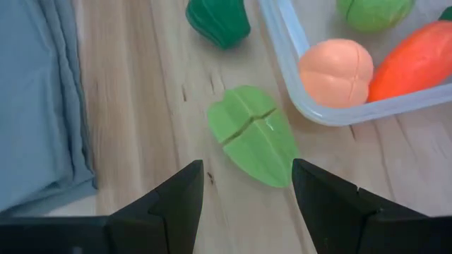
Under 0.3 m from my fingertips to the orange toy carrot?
yes
